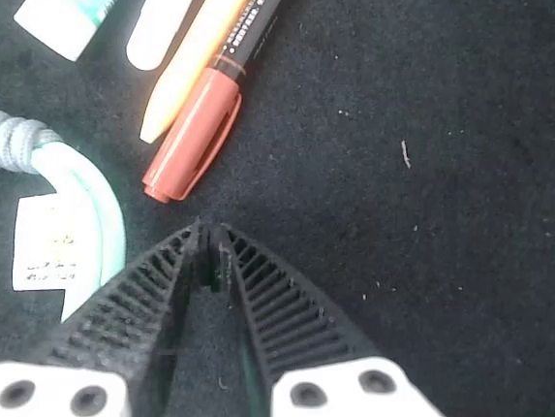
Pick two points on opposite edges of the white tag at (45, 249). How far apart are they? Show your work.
Physical span ≈ 3.0 cm
Edge pixels: (45, 195), (45, 289)
Apparent span = 289 − 195 = 94 px
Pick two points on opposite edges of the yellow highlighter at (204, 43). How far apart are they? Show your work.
Physical span ≈ 1.1 cm
Edge pixels: (186, 33), (217, 51)
Apparent span = √((217 − 186)² + (51 − 33)²) = 36 px
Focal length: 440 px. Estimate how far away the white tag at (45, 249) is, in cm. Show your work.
Distance = focal length × physical span / apparent span = 440 × 3.0 / 94 = 14.0 cm
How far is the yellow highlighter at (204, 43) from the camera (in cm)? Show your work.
Distance = focal length × physical span / apparent span = 440 × 1.1 / 36 = 13.4 cm
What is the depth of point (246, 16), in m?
0.131
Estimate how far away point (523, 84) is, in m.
0.133
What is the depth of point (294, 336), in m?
0.089
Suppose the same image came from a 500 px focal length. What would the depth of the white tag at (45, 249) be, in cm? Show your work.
Distance = focal length × physical span / apparent span = 500 × 3.0 / 94 = 16.0 cm
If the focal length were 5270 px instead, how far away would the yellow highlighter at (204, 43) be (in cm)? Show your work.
Distance = focal length × physical span / apparent span = 5270 × 1.1 / 36 = 161.0 cm
